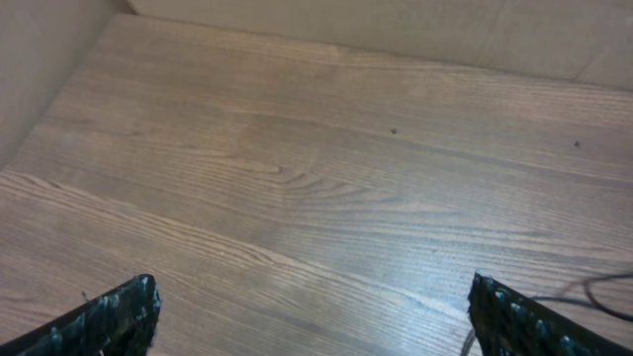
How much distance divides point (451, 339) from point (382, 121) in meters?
0.31

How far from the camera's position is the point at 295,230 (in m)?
0.45

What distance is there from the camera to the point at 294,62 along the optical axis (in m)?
0.57

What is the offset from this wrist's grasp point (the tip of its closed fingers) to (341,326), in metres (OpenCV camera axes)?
(0.030, 0.148, 0.298)

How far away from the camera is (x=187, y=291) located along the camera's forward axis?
43.0 centimetres

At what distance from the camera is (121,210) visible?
19.26 inches

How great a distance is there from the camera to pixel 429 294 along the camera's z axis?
397mm

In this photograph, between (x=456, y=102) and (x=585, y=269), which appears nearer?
(x=585, y=269)

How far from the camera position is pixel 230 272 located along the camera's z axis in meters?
0.43

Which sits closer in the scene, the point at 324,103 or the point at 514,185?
the point at 514,185

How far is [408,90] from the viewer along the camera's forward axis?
0.52m

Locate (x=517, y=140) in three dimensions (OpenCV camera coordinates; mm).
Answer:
(292, -56, 466)

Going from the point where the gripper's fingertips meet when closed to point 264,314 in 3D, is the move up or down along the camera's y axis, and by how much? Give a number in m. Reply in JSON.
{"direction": "down", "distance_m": 0.139}

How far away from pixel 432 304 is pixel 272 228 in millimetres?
229

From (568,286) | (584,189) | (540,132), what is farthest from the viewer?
(540,132)

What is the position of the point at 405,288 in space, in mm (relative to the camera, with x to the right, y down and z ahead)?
(110, 137, 403)

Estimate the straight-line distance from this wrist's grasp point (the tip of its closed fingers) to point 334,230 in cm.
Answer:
34.9

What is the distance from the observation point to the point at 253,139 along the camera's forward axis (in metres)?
0.51

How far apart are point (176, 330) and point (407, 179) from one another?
37.0cm

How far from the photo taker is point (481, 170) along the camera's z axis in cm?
45.4

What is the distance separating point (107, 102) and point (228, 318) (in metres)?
0.45

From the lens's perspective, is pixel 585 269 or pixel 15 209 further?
pixel 15 209

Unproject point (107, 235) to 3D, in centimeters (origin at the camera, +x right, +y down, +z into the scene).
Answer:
(-31.4, 8.5, 47.5)

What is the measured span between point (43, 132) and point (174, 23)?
0.32 m

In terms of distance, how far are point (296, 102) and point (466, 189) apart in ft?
0.97

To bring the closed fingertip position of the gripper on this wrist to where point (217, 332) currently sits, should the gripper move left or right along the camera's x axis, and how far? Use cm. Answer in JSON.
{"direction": "left", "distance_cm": 12.7}

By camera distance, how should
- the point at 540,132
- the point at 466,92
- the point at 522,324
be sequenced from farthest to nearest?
the point at 466,92
the point at 540,132
the point at 522,324
